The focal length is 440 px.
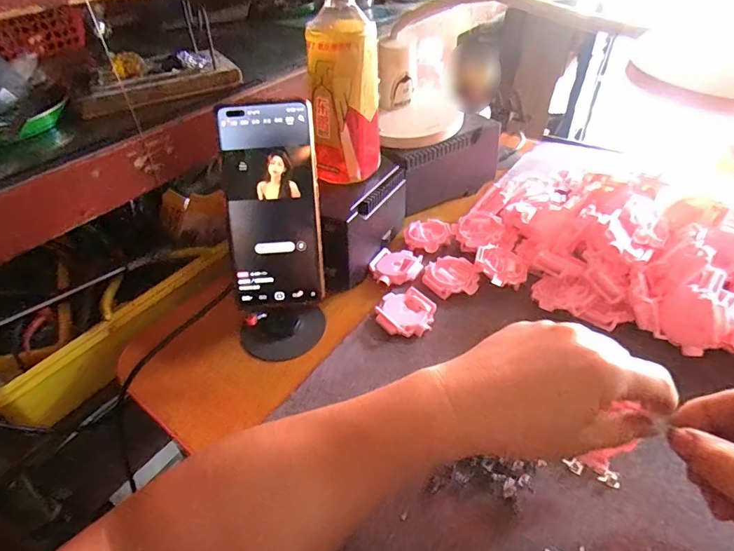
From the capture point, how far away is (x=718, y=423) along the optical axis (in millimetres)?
262

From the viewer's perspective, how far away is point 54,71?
57.9cm

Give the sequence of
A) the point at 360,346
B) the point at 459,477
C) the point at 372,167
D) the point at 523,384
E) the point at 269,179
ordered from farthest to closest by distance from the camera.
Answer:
the point at 372,167, the point at 360,346, the point at 269,179, the point at 459,477, the point at 523,384

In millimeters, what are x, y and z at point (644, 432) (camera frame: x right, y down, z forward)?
(161, 92, 267)

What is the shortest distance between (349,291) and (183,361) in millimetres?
173

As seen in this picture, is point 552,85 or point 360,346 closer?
point 360,346

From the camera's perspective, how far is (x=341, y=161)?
44.3cm

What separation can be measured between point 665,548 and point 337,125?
398mm

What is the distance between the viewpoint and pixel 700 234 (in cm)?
38.7

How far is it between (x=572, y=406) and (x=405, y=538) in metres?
0.133

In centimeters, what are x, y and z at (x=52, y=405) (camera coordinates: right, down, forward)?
(-30.3, 12.5, 40.1)

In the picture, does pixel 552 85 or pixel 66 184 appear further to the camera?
pixel 552 85

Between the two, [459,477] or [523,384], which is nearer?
[523,384]

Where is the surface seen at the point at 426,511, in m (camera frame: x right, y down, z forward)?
(0.038, 0.153, 0.288)

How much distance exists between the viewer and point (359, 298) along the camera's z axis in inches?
17.64

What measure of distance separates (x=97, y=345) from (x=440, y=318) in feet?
1.101

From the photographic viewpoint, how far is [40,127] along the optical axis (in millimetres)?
360

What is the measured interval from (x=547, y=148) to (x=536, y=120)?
0.462 m

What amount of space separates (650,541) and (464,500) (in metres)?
0.109

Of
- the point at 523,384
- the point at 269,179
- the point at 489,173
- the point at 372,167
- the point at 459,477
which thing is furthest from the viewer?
the point at 489,173

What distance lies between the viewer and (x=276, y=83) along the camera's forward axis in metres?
0.461

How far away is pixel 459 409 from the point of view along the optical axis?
0.241 metres

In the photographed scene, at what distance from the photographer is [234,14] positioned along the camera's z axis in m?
0.655
